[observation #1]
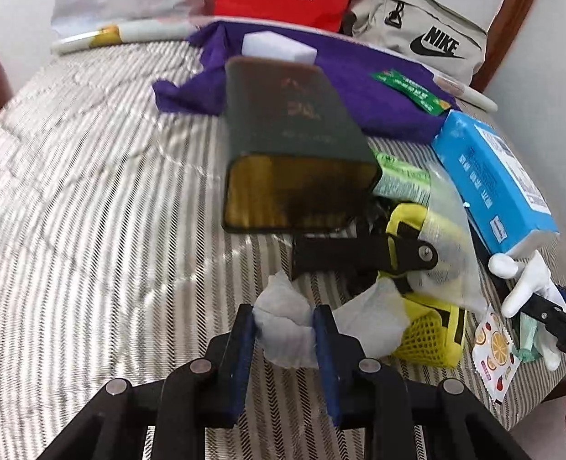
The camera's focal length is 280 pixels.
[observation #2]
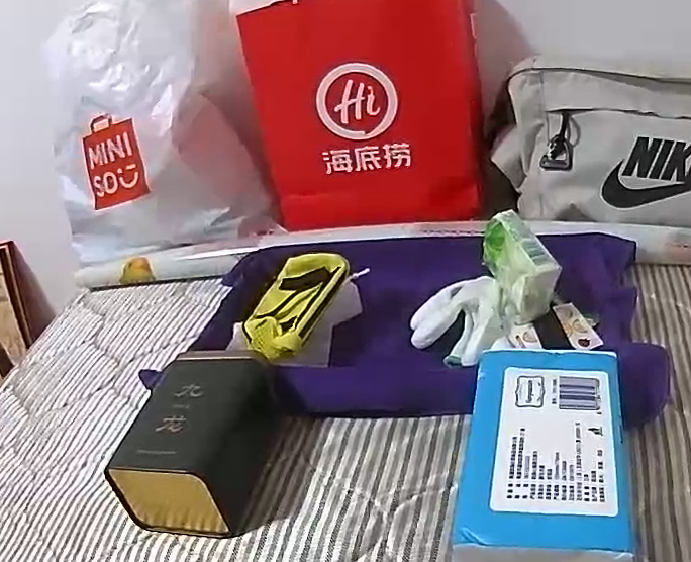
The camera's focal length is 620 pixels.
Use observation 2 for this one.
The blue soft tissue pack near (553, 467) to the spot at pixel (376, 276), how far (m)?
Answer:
0.333 metres
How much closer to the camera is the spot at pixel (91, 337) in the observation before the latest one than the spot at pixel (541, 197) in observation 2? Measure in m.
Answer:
0.502 metres
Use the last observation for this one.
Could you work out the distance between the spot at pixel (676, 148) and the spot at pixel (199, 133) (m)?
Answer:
0.493 metres
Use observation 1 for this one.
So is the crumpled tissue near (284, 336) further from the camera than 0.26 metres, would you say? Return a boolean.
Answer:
false
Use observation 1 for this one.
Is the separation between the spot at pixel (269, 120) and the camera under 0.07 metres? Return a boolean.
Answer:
false
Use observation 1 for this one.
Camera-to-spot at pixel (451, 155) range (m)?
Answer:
0.256 metres
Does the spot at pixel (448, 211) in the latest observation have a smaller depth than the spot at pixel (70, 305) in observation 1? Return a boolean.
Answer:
false
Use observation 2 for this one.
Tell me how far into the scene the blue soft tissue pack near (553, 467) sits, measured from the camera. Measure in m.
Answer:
0.297 metres
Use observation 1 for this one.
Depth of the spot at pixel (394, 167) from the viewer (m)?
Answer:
0.185 metres
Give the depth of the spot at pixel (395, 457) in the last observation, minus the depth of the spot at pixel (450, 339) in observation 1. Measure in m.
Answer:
0.276 metres
